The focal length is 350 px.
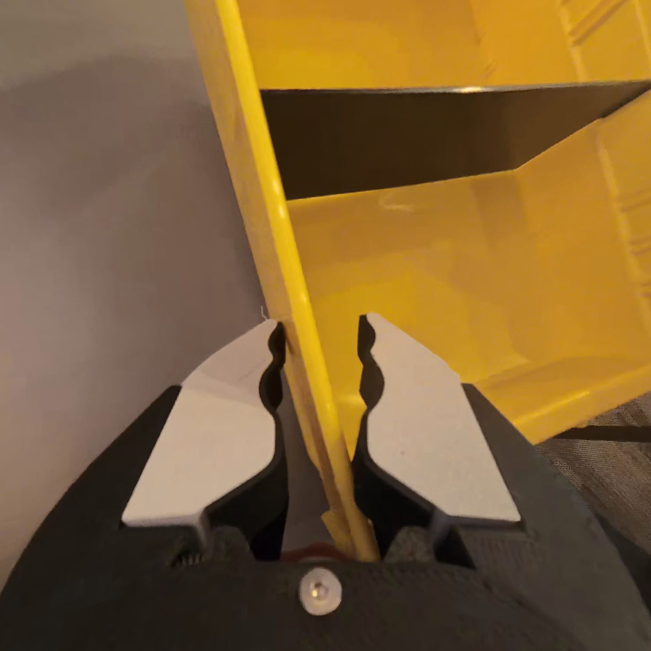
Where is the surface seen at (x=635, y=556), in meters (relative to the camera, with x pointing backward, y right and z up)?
(-0.251, 0.230, -0.173)

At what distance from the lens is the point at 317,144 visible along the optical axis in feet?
0.486

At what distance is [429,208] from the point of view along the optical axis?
0.211m

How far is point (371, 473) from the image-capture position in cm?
6.8

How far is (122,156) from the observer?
19.4cm

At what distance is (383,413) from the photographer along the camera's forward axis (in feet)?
0.268

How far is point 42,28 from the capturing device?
200 millimetres

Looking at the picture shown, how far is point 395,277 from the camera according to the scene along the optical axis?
0.200 m

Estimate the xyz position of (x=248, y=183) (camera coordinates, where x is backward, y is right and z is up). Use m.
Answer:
(-0.121, -0.026, 0.047)

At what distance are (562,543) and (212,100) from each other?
0.644ft

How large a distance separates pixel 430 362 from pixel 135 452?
0.077 meters

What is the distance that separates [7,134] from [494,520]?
256 millimetres

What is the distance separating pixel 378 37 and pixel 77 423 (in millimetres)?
259

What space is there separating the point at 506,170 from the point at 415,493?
0.751 feet

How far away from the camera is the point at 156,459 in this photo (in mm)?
70

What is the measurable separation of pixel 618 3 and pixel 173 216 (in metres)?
0.241

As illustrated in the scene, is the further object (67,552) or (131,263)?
(131,263)

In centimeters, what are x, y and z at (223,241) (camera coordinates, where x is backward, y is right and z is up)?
(-19.8, -5.6, 4.5)

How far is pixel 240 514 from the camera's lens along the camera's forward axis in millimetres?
65

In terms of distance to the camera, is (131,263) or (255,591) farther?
(131,263)
